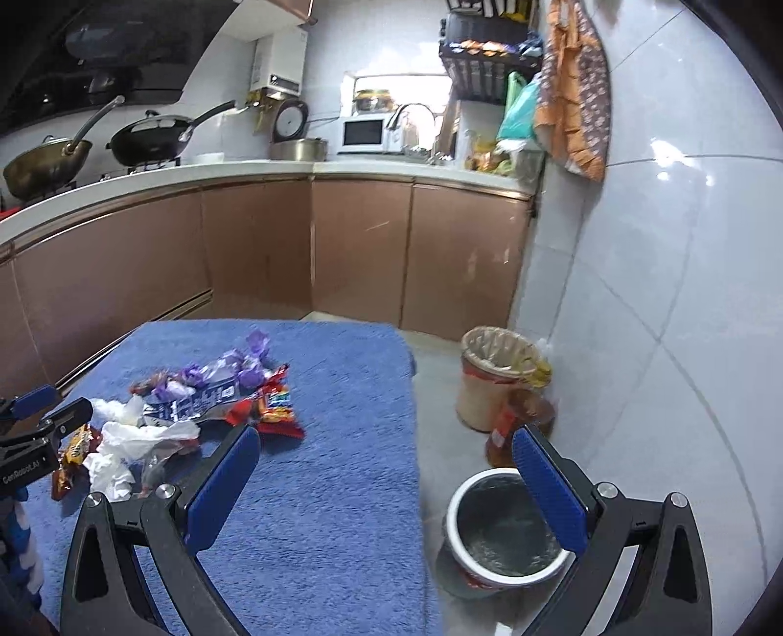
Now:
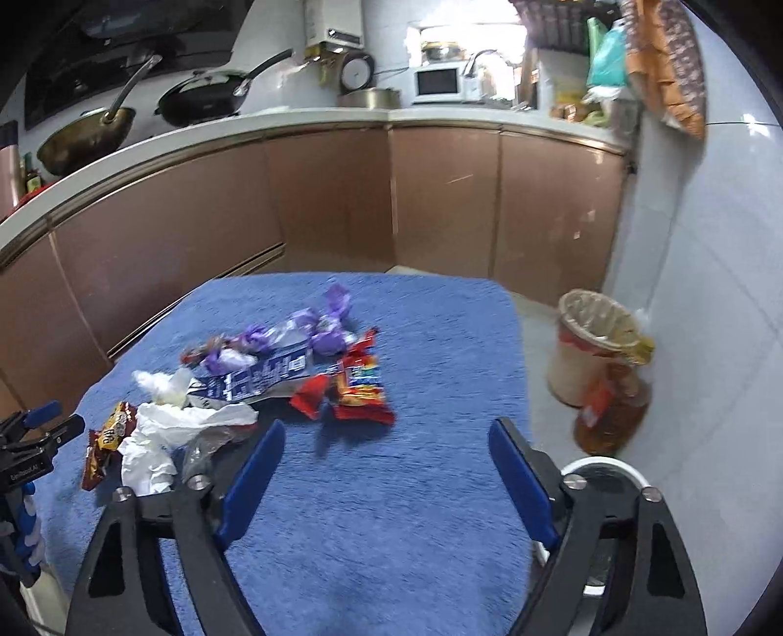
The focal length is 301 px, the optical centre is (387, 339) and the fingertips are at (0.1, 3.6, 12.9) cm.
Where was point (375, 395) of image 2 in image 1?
[287, 414]
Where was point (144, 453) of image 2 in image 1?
[108, 463]
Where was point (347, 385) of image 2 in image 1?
[265, 407]
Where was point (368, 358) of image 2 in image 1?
[281, 386]
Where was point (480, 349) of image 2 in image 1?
[374, 380]
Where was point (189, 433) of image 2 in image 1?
[146, 445]
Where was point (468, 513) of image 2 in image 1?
[365, 500]
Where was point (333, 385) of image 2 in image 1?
[256, 407]
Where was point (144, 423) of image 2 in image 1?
[109, 438]
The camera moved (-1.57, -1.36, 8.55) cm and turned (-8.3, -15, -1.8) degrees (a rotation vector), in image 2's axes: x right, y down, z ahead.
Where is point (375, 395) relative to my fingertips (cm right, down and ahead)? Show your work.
In image 1: (287, 414)
Lens distortion: too large to triangulate
Depth ≈ 24.3 cm
Right of the camera = (x - centre x) * depth / focal length = (375 - 387) * 24.3 / 301 = -1.0 cm
Down from the camera = (y - centre y) * depth / focal length = (395 - 339) * 24.3 / 301 = 4.5 cm
From the fingertips = (right, down, depth) - fingertips = (-1.0, 4.5, 24.3) - (0.1, 3.6, 12.9) = (-1.1, 0.9, 11.4) cm
Would the fingertips close on that exact spot? no
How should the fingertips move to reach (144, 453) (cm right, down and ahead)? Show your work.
In image 1: (108, 463)
Lens distortion: too large to triangulate
Depth ≈ 18.7 cm
Right of the camera ≈ -21.6 cm
Down from the camera ≈ 10.1 cm
From the fingertips = (right, down, depth) - fingertips = (-21.6, 10.1, 18.7) - (0.1, 3.6, 12.9) = (-21.7, 6.5, 5.8) cm
Would the fingertips close on that exact spot? no
